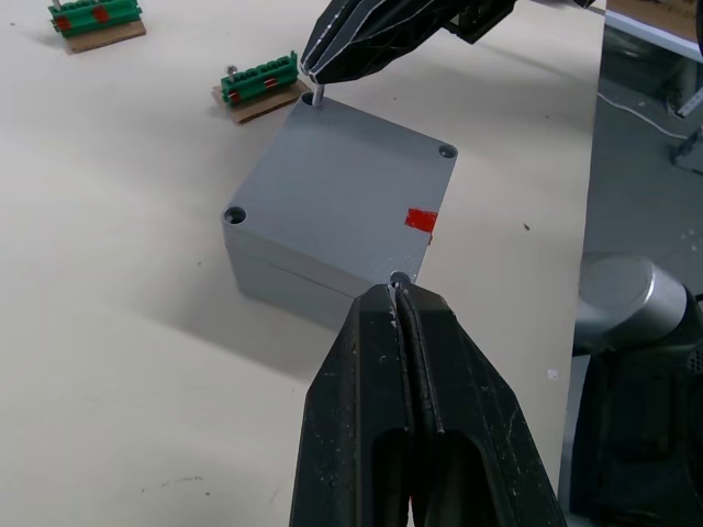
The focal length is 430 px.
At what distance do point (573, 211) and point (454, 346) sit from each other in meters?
0.219

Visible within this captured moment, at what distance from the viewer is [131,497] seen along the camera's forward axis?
0.153 meters

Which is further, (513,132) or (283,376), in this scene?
(513,132)

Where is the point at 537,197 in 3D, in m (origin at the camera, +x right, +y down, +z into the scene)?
(0.108, -0.038, 0.251)

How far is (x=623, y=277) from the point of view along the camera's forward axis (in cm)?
35.9

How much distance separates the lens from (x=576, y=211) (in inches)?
9.89

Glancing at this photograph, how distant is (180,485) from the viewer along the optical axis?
0.157 meters

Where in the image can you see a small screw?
(315,96)

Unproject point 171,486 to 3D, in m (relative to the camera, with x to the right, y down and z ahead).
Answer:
(-0.067, 0.083, 0.156)

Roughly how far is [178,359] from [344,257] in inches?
3.33

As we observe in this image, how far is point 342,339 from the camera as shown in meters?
0.076

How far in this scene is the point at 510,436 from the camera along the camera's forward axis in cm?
5.9

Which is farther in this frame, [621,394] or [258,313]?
[621,394]

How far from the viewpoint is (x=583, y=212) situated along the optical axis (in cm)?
25.2

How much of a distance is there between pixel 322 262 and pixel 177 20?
0.727ft

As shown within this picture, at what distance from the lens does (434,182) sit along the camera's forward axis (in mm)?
172

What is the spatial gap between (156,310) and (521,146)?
0.745ft

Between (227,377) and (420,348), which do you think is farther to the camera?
(227,377)
